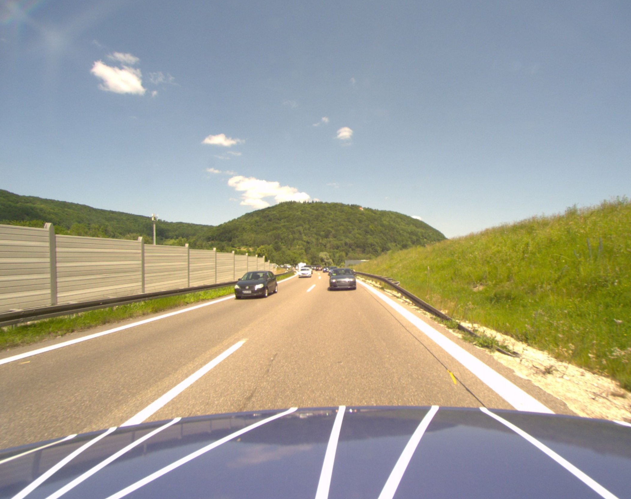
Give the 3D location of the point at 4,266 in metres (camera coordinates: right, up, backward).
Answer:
(-8.62, -0.52, -8.65)

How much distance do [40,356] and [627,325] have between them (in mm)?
12196

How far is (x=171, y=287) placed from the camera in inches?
630

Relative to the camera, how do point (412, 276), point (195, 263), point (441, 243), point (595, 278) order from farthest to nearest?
point (441, 243), point (412, 276), point (195, 263), point (595, 278)

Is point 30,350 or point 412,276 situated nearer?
point 30,350

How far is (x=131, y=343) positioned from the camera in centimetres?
699

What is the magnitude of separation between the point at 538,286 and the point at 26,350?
13881 millimetres

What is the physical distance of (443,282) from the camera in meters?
15.0

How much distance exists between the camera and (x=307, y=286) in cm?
2350

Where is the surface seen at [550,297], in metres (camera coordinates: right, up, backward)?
(6.88, -1.39, -7.26)

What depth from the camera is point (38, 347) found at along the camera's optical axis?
271 inches

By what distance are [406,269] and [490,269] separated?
14.9 meters

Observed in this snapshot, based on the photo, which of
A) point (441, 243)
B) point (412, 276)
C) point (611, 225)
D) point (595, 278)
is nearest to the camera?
point (595, 278)

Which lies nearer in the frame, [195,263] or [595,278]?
[595,278]

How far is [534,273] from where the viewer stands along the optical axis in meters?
9.12

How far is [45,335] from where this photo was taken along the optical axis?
737 cm

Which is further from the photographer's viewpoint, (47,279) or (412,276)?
(412,276)

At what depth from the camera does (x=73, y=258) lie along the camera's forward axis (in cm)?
1059

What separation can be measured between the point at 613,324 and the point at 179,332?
1028 cm

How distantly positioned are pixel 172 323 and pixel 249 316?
241 centimetres

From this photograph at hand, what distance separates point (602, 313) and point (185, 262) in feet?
60.9

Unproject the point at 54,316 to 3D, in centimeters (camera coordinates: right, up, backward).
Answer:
(-676, -180, -785)

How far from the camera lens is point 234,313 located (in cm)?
1074
